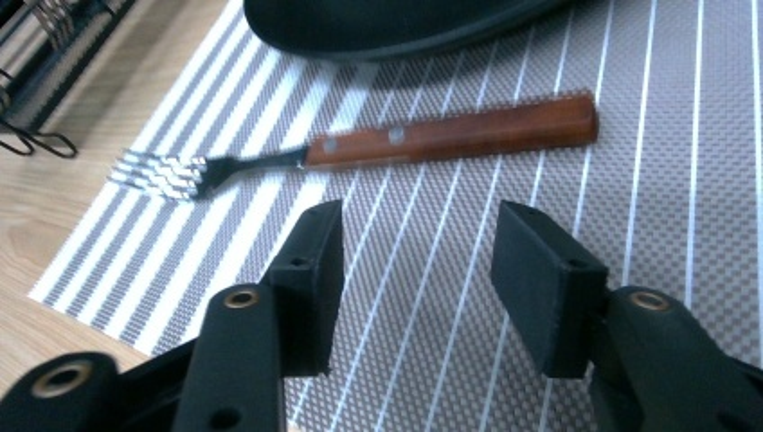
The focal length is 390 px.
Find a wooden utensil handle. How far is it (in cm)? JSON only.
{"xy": [555, 123], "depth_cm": 11.5}
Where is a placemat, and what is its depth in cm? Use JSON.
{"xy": [652, 193], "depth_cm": 10.4}
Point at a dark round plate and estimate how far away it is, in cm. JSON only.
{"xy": [321, 29], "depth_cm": 18.5}
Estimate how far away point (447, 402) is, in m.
0.099
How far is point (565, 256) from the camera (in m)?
0.069
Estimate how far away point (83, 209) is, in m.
0.218
